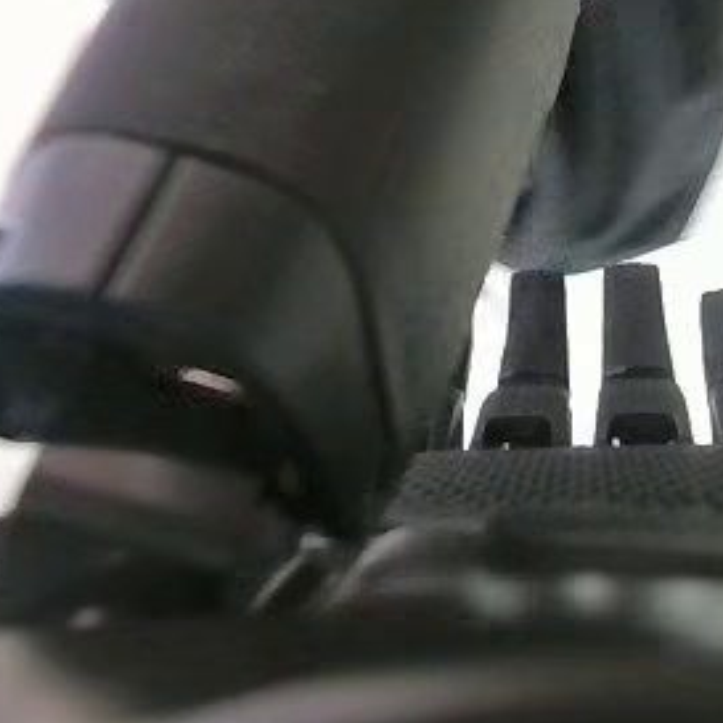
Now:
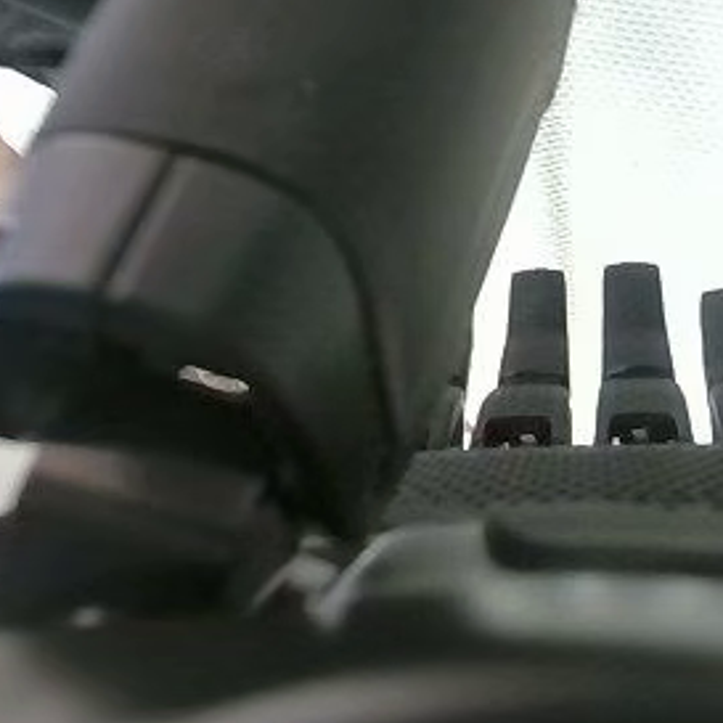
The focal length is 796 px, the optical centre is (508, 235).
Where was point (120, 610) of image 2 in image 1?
on the gripper
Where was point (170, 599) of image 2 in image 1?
on the gripper
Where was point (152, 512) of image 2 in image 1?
on the gripper
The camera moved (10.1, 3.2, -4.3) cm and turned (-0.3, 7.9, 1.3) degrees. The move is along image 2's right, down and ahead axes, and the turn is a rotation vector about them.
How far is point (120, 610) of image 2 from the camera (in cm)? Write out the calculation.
Match in image 1: it moves with the camera, so can't triangulate
Depth by eye: about 4.7 cm
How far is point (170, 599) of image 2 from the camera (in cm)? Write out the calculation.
Match in image 1: it moves with the camera, so can't triangulate
Depth by eye: about 4.7 cm
